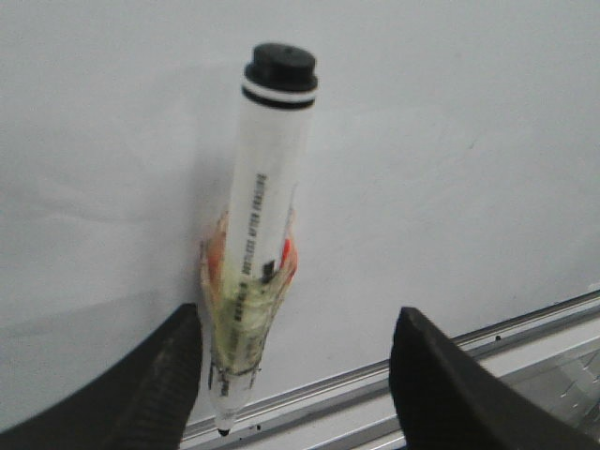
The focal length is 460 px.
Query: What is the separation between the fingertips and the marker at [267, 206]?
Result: ~3.5 cm
